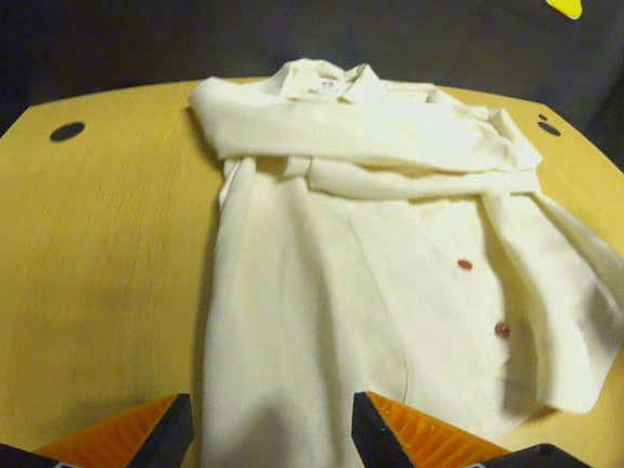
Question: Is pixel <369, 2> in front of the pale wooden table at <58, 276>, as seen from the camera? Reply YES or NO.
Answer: NO

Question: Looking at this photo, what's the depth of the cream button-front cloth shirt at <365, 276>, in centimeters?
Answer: 24.7 cm

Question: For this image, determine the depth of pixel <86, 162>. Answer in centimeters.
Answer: 32.7 cm

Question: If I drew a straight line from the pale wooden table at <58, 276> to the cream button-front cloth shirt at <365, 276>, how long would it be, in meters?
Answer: 0.242 m

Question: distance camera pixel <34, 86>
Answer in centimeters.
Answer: 39.9 cm

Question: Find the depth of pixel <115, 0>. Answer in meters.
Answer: 0.321 m

